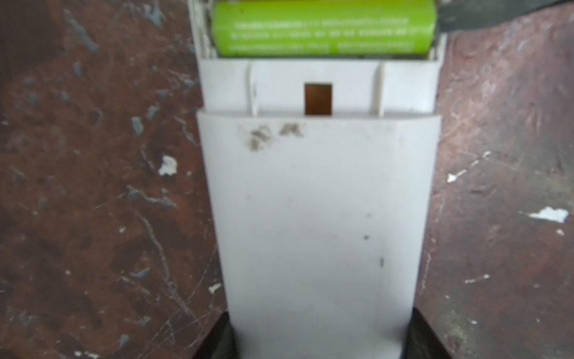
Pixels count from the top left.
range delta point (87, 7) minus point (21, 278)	-4cm
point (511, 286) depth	9cm
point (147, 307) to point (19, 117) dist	7cm
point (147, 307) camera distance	11cm
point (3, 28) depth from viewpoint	8cm
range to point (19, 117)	9cm
